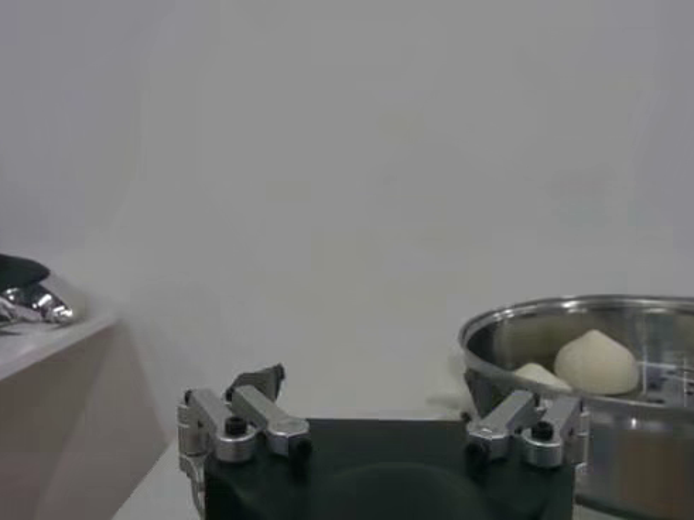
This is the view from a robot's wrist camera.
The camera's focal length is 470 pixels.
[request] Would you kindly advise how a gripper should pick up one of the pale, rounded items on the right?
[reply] It should lower in from above with open fingers and close gently, so that it doesn't squash the item or bump the rim around it.
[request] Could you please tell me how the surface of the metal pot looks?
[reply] The pot has a smooth, shiny metal surface that shows reflections.
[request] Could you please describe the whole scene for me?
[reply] A dark gripper with silver metal linkages is at the bottom of the view, facing a plain, pale background. On the right is a shiny metal pot holding pale, bun-like items, and on the left a light-coloured ledge holds a dark and shiny object.
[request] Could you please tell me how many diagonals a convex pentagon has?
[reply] A convex pentagon has five diagonals.
[request] Give an estimate of the distance between the spot at column 157, row 260 and the baozi seen at column 597, row 361. Round it.
[reply] 62 centimetres.
